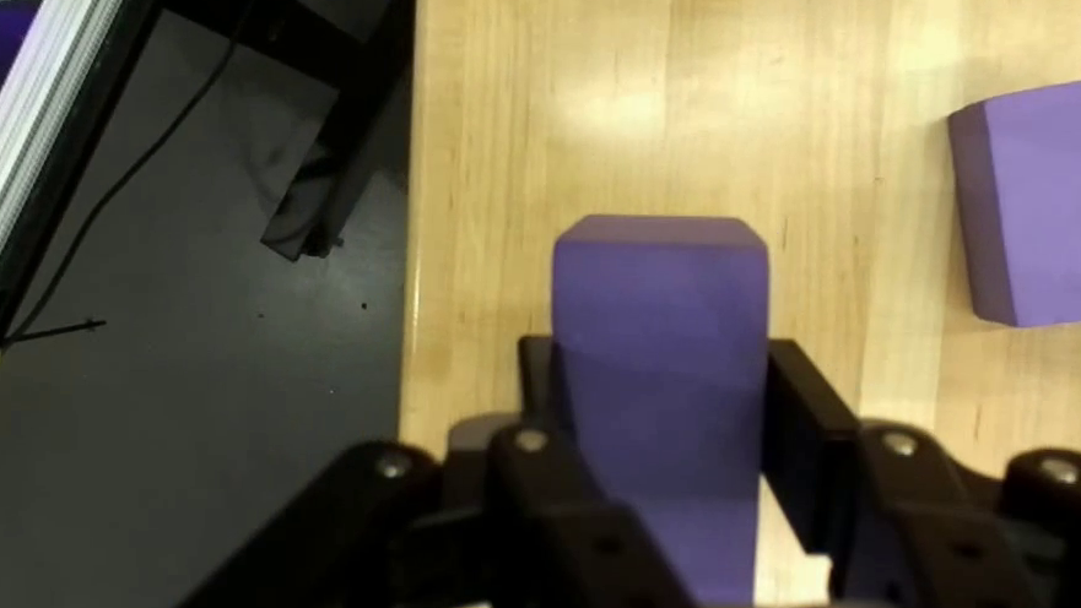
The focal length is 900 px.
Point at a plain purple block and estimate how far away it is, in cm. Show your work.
Location: (1033, 139)
Edges: (1027, 91), (1060, 322)
Apparent size = √((1060 − 1027)² + (322 − 91)²) = 233 px
Actual size ≈ 7.6 cm
Depth = focal length × actual size / apparent size = 900 × 7.6 / 233 = 29.4 cm
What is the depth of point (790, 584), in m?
0.352
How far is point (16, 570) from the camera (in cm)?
150.8
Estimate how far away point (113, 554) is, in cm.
148.2
